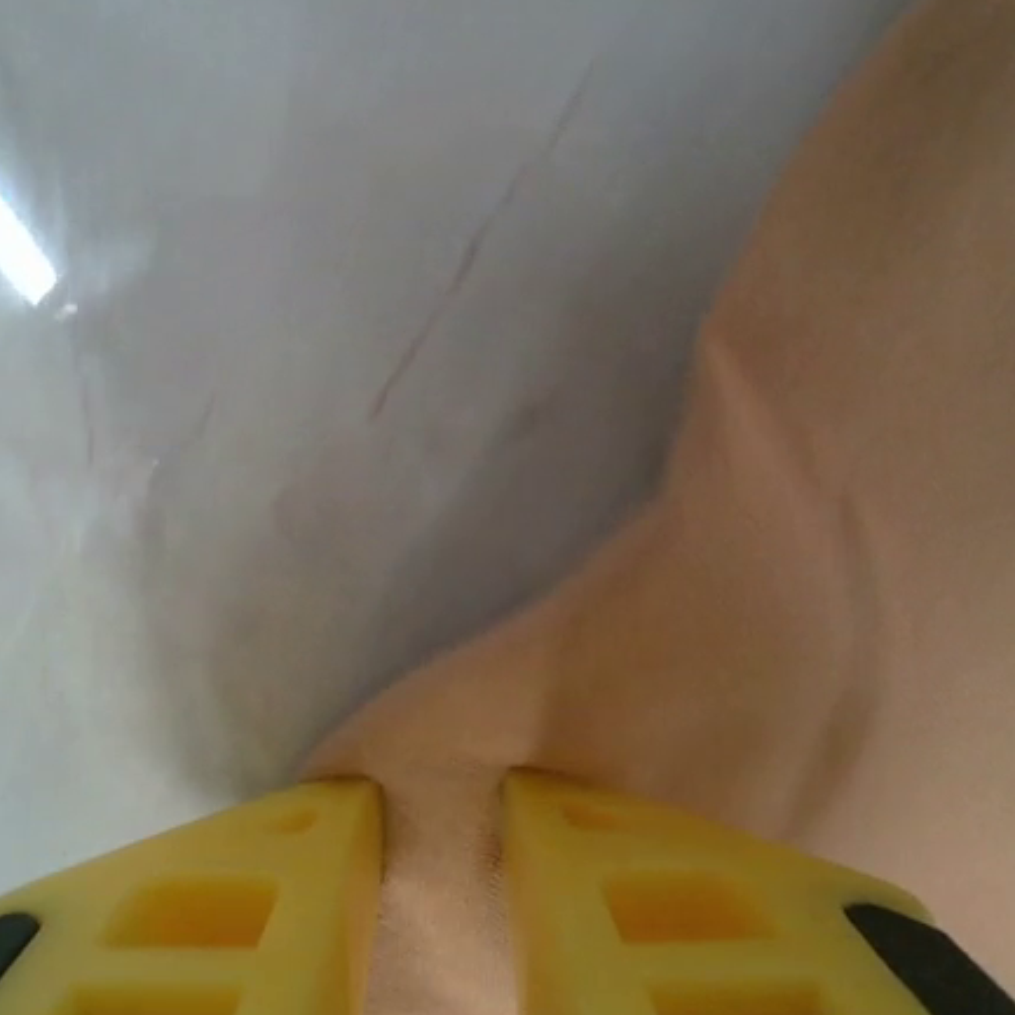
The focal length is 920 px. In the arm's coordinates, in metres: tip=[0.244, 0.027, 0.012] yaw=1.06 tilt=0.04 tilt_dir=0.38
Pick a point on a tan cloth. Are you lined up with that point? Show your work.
Tan cloth: pixel (889, 629)
Going straight down, the gripper lands at: (437, 815)
Gap right in the image ≈ 0.039 m
Gap up in the image ≈ 0.025 m
Image right, in the arm's axes = (cos(yaw), sin(yaw)) = (cos(1.06), sin(1.06)) = (0.489, 0.872)
Image up, in the arm's axes = (-sin(yaw), cos(yaw)) = (-0.872, 0.489)
Move = gap right * image right + gap up * image up = 0.039 * (0.489, 0.872) + 0.025 * (-0.872, 0.489) = (-0.003, 0.046) m
Goal = tip + move = (0.244, 0.027) + (-0.003, 0.046) = (0.241, 0.073) m
Distance to move = sqrt((-0.003)^2 + 0.046^2) = 0.046 m
Lined up (within 0.02 m)? 0.046 >= 0.02, so no
